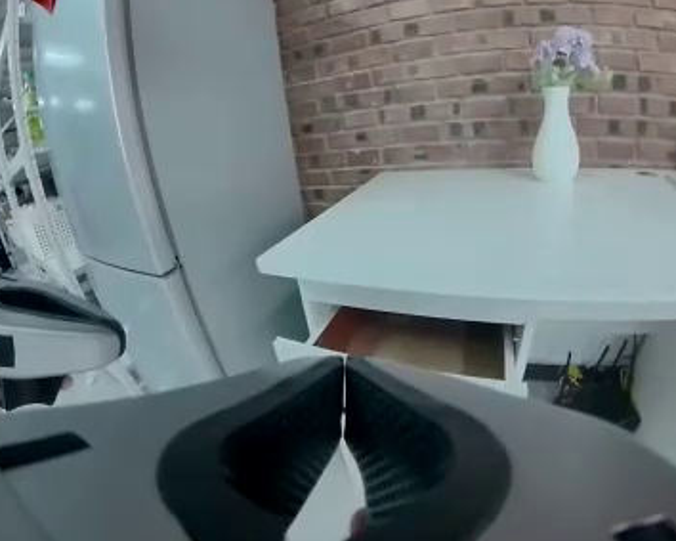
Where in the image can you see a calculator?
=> No calculator visible
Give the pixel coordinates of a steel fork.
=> Can't see any steel fork
Quick one: depth of the point at [457, 136]? Say it as you would aloud.
=> Sixty-nine centimetres
